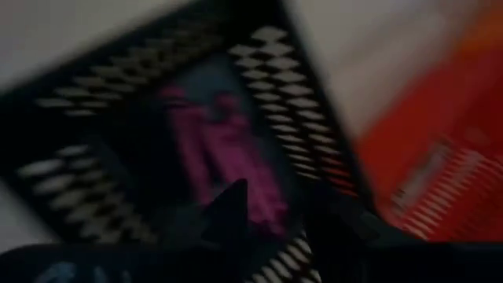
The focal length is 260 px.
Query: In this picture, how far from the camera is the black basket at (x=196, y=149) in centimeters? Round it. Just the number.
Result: 15
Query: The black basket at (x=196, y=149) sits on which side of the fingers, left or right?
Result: left
